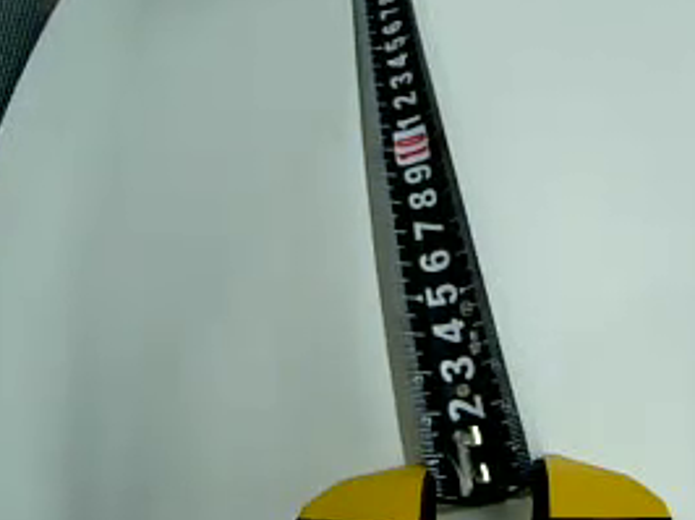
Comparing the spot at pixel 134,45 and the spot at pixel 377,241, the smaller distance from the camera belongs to the spot at pixel 377,241.
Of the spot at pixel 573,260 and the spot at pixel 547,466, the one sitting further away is the spot at pixel 573,260.
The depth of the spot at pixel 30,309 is 17.2 centimetres.
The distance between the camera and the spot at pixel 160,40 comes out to 22.7 centimetres.
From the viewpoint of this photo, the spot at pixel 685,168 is 15.5 centimetres away.
